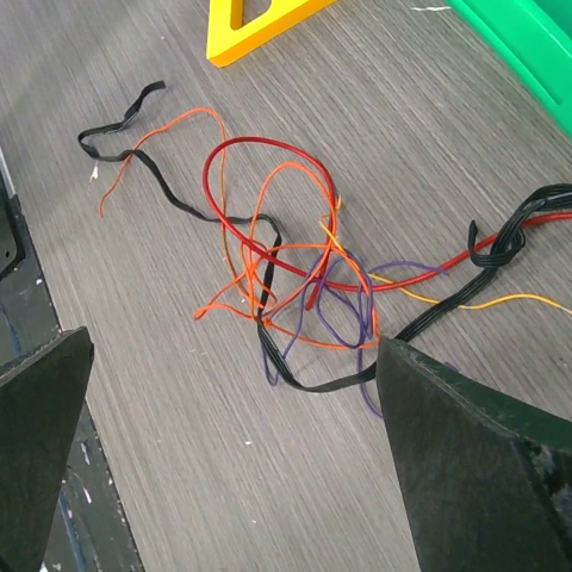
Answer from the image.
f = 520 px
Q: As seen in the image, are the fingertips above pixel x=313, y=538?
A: yes
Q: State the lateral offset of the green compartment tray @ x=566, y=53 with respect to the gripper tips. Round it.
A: right 15 cm
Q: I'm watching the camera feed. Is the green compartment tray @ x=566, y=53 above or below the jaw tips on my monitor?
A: above
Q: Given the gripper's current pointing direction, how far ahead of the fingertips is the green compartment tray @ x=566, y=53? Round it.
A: 14 cm
